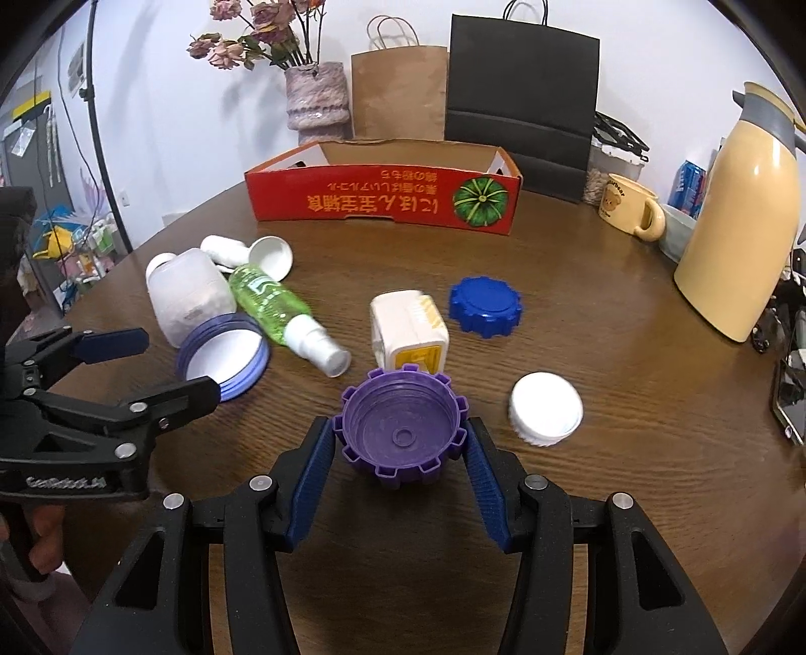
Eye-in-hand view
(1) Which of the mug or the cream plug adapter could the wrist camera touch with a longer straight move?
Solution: the mug
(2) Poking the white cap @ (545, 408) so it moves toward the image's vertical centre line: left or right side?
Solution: right
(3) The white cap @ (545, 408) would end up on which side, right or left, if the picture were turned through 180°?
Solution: left
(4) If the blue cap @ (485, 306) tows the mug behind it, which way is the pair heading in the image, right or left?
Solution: left
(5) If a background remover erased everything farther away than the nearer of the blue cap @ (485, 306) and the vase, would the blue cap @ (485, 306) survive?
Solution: yes
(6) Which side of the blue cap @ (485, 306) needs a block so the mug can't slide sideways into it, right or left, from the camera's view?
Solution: right
